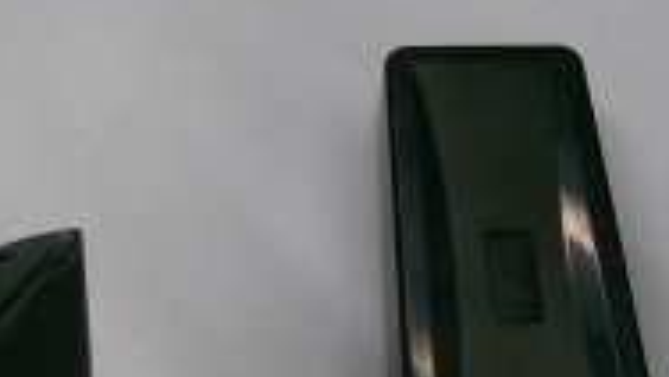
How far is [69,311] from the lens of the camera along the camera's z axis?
8.7cm

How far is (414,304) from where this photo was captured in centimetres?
15.9

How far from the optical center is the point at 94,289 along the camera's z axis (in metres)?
0.189

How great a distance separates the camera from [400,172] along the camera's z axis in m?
0.174

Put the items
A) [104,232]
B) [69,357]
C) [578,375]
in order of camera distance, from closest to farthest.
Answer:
[69,357], [578,375], [104,232]

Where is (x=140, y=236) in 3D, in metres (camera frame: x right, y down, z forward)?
(-0.050, 0.012, 0.197)

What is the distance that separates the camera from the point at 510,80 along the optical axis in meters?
0.186

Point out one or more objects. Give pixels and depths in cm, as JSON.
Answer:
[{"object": "eraser", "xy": [524, 321], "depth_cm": 15.7}]

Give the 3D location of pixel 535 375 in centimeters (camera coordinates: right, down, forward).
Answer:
(3.9, 3.7, 15.1)

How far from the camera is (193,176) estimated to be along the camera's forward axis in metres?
0.205

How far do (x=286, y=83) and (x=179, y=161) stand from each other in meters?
0.038

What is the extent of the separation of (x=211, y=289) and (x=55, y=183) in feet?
0.177

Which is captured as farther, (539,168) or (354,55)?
(354,55)

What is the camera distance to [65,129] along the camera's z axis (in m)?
0.213

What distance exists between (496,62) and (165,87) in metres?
0.093

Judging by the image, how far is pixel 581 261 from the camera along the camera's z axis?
0.163 metres

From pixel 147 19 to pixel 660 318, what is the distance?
164 millimetres

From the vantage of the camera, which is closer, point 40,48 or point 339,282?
point 339,282
